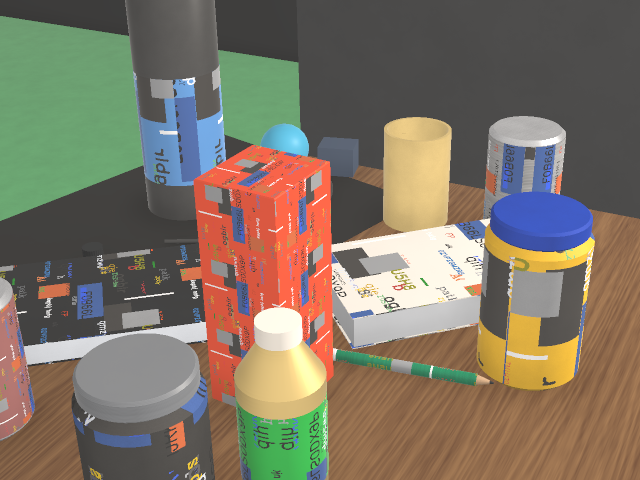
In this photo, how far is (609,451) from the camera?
68.5 cm

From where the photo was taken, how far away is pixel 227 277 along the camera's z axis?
2.241 feet

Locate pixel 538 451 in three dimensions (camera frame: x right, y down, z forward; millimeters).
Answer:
(156, 151, 686)

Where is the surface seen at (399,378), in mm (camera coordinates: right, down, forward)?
(63, 110, 767)

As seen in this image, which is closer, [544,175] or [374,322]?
[374,322]

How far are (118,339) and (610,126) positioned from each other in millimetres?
862

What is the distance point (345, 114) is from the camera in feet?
4.77

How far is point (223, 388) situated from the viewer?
2.414ft

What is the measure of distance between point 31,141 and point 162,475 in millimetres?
2700

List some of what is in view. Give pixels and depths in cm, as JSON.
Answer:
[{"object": "bottle", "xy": [281, 403], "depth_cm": 59.2}, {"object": "box", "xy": [263, 253], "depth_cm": 65.5}]

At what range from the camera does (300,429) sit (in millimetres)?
605

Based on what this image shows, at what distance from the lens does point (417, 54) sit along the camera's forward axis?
4.450ft

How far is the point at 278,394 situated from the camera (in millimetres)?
592

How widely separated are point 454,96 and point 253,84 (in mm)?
2276

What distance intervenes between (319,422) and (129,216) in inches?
19.15

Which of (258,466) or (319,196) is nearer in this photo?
(258,466)

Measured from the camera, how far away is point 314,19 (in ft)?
4.63
